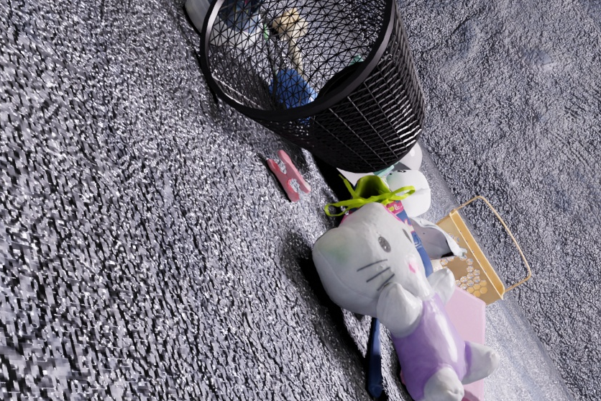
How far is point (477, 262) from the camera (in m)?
1.192
